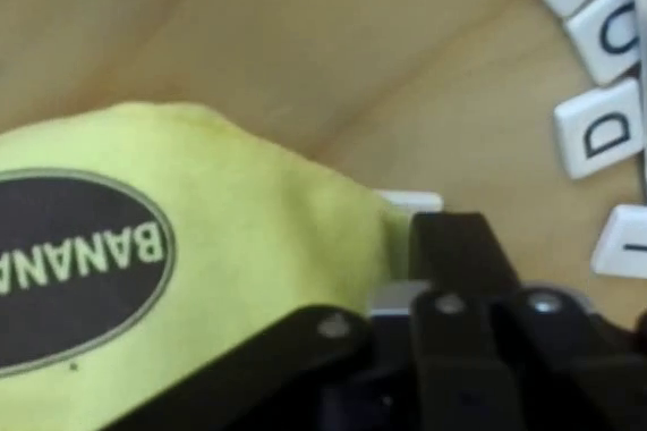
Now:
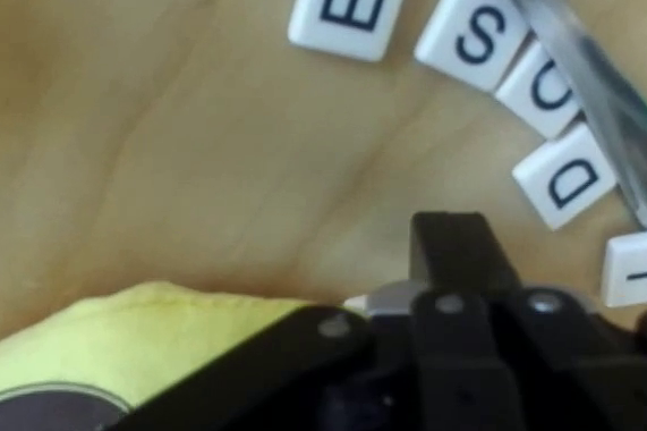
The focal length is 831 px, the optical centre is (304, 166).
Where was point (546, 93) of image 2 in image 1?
[613, 36]
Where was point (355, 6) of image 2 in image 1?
out of view
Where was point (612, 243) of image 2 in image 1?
[619, 209]
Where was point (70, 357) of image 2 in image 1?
[107, 152]
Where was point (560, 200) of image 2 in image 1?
[590, 149]
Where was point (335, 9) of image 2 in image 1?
out of view
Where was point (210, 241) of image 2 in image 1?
[257, 91]
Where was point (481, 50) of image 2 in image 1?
out of view
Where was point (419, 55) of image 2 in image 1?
out of view
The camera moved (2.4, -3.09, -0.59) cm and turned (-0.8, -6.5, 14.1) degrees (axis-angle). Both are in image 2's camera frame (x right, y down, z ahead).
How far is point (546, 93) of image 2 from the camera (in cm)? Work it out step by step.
Same point in image 1: (613, 36)
Lens distortion: small
Corrected for the turn = (613, 36) rotated by (0.8, 6.5, -14.1) degrees = (680, -69)
Parallax in y = -69 - 93 = -162 px
Pixels from centre = -69 - 166 = -235 px
Depth = (focal length · move down - pixels from centre · move ahead) / parallax = (831 · (-3.09) - (-235) · (-0.59)) / (-162) = (-2567.79 - 138.65) / (-162) = -2706.44 / (-162) = 16.7 cm
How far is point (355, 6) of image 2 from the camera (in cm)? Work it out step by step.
Same point in image 1: out of view, so can't triangulate
Estimated depth ≈ 14.8 cm
